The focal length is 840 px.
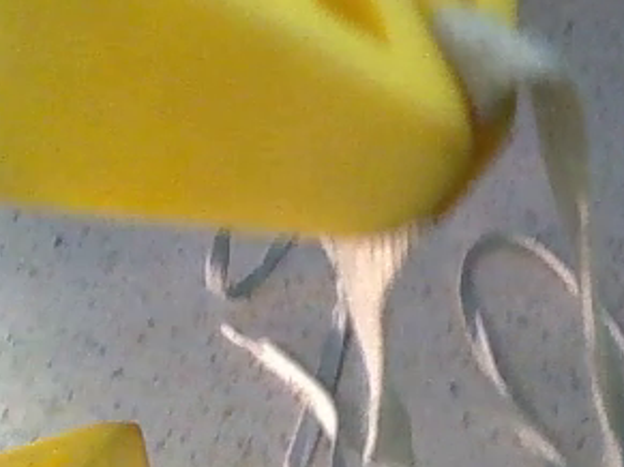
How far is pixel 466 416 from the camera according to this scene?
282 millimetres

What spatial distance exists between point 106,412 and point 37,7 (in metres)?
0.28

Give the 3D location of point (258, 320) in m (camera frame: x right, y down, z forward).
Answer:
(-0.019, 0.032, 0.321)

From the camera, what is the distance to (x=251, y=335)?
318 mm

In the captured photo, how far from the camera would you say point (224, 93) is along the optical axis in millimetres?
54

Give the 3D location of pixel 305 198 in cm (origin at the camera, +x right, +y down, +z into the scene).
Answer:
(0.0, -0.3, 6.1)

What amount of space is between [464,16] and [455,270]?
26.0 cm

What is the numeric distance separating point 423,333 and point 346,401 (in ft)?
0.12

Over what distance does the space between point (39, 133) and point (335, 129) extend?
0.02 metres

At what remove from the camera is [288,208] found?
0.204 ft

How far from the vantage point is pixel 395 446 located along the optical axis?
10.93 inches

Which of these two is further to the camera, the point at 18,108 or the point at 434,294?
the point at 434,294

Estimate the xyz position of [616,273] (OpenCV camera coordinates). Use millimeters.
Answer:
(111, 15, 299)

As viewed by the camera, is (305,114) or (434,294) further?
(434,294)

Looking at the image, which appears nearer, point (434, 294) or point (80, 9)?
point (80, 9)

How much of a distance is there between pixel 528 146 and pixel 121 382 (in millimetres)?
183

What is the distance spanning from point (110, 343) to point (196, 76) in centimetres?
28.9

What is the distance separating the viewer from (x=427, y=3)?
59 mm

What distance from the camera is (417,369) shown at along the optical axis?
295mm

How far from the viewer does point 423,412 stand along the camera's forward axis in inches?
11.27

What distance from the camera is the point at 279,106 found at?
0.179ft
